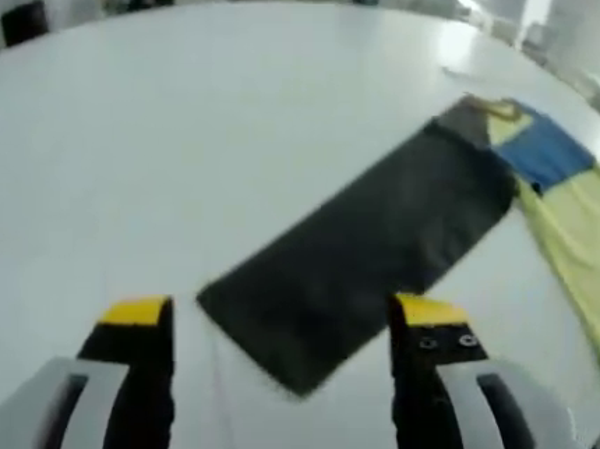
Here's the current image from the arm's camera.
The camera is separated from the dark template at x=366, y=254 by 20 cm.
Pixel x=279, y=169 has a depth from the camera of 25 cm.
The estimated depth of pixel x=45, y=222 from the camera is 18 cm.
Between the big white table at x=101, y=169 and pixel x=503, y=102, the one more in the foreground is the big white table at x=101, y=169.
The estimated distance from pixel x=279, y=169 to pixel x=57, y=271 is 20 cm.
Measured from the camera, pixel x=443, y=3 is 175 cm away.
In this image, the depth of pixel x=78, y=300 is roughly 15 cm.
